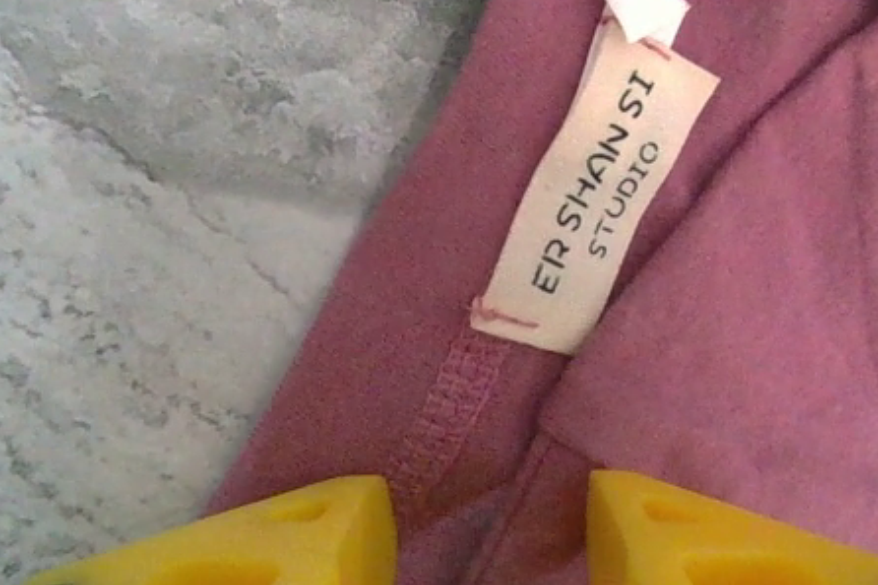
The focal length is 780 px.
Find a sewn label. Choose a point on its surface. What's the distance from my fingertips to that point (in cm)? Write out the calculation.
Where the fingertips would meet: pixel (481, 514), depth ≈ 9.3 cm
Sewn label: pixel (599, 203), depth ≈ 9.4 cm
Ahead = object depth - fingertip depth = 9.4 - 9.3 = 0.1 cm
Right of the fingertips ≈ 1.4 cm
Down from the fingertips ≈ -3.7 cm
Distance = √(ahead² + right² + down²) = √(0.1² + 1.4² + (-3.7)²) = 4.0 cm
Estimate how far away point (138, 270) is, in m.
0.082
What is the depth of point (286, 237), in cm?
8.7
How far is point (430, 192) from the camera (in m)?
0.089
